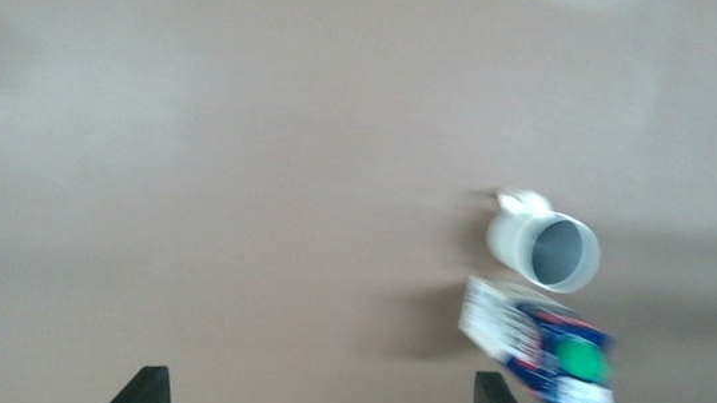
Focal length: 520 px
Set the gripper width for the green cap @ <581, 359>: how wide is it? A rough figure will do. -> 0.03 m
